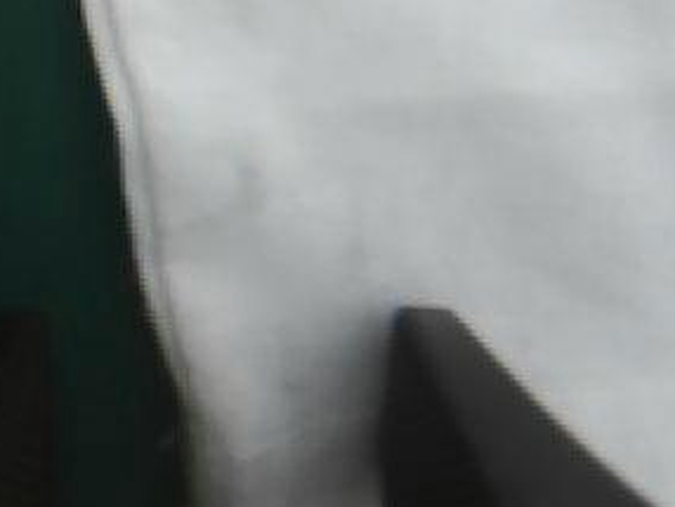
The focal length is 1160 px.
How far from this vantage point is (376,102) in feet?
0.375

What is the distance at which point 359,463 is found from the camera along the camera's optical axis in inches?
5.07

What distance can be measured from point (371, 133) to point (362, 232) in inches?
0.40

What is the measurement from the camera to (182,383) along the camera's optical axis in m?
0.118

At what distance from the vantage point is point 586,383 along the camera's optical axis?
0.430ft

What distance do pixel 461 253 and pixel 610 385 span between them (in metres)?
0.024

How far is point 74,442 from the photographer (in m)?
0.122

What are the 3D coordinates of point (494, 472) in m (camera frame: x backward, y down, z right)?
(-0.090, 0.016, 0.011)

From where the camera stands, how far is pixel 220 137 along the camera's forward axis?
0.109 meters

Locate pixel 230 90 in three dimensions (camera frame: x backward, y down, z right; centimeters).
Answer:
(-10.9, -1.5, -1.0)

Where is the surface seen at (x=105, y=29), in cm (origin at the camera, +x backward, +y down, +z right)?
(-10.5, -2.1, -2.1)

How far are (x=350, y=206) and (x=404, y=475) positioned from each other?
25 millimetres

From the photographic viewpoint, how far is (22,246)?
0.113 m

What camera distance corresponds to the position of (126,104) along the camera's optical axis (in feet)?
0.350

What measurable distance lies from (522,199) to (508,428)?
0.032 meters

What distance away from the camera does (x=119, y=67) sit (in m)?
0.106

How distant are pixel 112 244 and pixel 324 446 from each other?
0.031 meters
